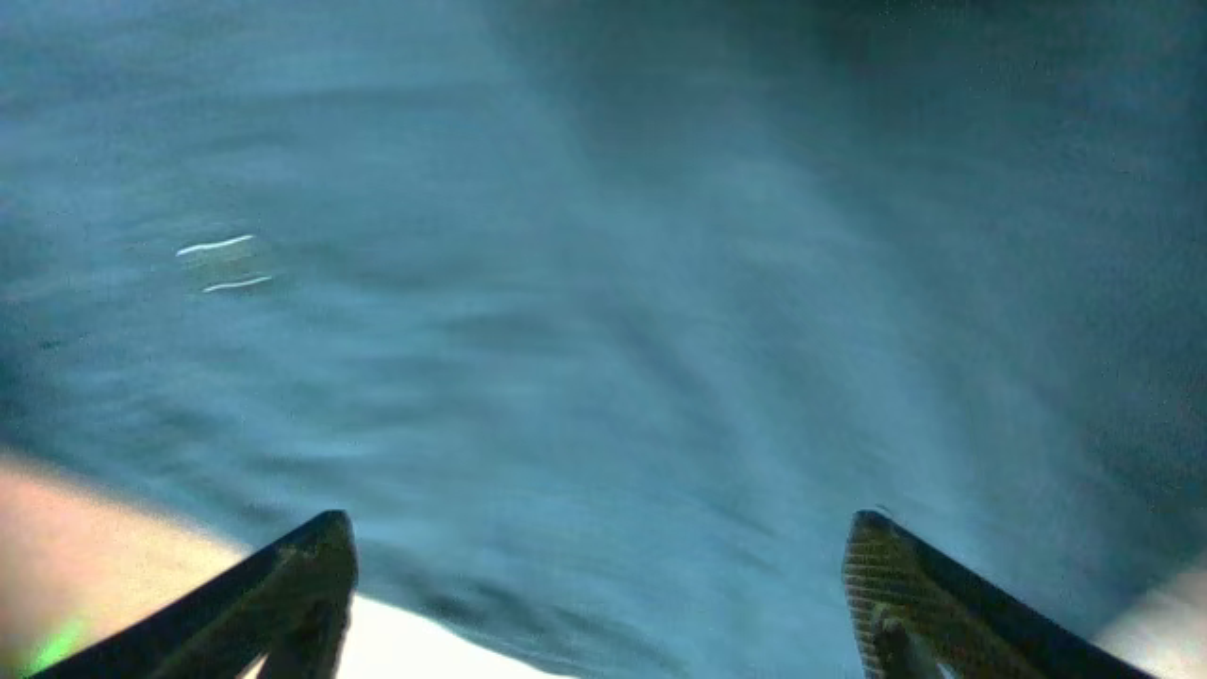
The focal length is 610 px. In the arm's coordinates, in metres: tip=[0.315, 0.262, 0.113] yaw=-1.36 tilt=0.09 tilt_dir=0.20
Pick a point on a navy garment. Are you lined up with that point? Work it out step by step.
Navy garment: pixel (730, 264)
Where the gripper would land: (599, 312)
Offset right in the image ≈ 0.045 m
Offset up in the image ≈ 0.018 m
Image right, in the arm's axes = (cos(yaw), sin(yaw)) = (cos(-1.36), sin(-1.36)) = (0.209, -0.978)
Image up, in the arm's axes = (-sin(yaw), cos(yaw)) = (0.978, 0.209)
Move = offset right × image right + offset up × image up = 0.045 × (0.209, -0.978) + 0.018 × (0.978, 0.209) = (0.027, -0.040) m
Target = tip + move = (0.315, 0.262) + (0.027, -0.040) = (0.342, 0.222) m
Distance to move = √(0.027² + (-0.040)²) = 0.048 m
Lined up (within 0.02 m)? 0.048 ≥ 0.02, so no
